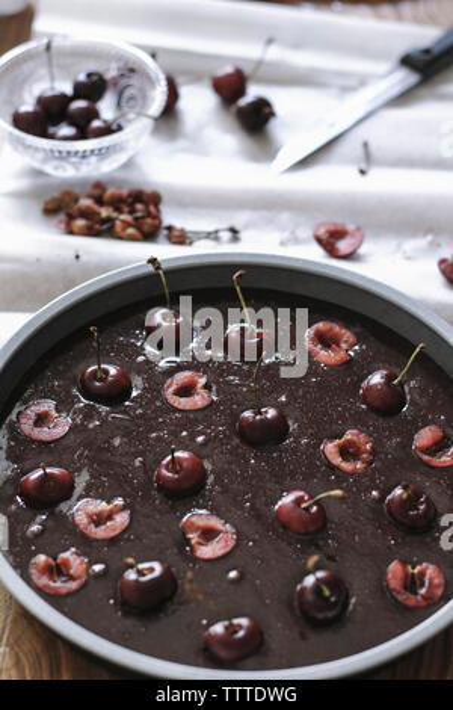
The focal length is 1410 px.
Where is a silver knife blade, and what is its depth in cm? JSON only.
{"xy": [348, 115], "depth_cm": 76.7}
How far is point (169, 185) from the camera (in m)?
0.726
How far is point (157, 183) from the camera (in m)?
0.728
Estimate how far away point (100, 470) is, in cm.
56.3
